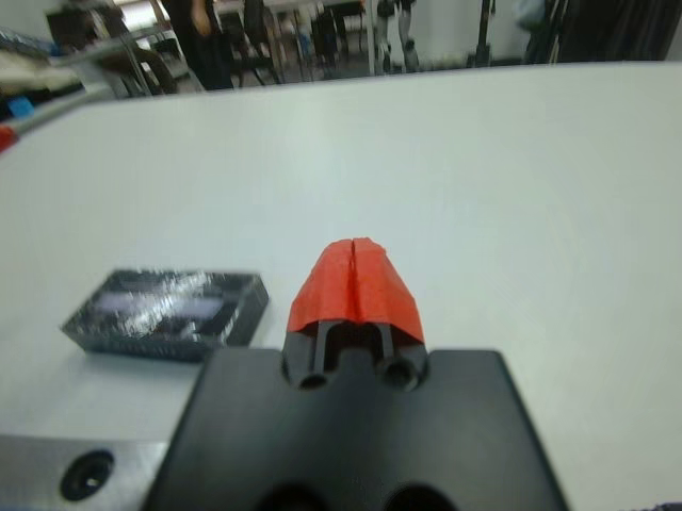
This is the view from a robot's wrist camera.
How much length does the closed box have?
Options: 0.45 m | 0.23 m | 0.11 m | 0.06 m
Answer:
0.11 m
